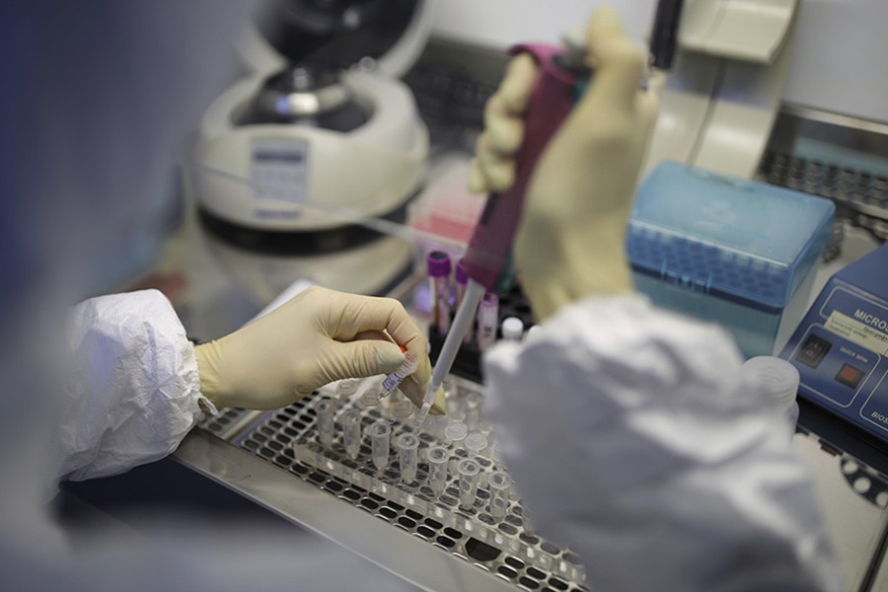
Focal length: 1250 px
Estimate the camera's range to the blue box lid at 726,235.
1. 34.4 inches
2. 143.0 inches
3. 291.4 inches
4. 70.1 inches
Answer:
1. 34.4 inches
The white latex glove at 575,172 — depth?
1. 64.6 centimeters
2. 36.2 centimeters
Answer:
1. 64.6 centimeters
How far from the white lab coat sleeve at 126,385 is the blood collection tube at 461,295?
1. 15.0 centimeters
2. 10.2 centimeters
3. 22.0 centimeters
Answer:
3. 22.0 centimeters
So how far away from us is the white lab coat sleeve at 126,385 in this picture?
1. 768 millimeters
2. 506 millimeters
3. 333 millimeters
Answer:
1. 768 millimeters
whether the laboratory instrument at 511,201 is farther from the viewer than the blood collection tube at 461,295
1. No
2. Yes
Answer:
1. No
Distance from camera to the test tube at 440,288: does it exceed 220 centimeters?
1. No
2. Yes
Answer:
1. No
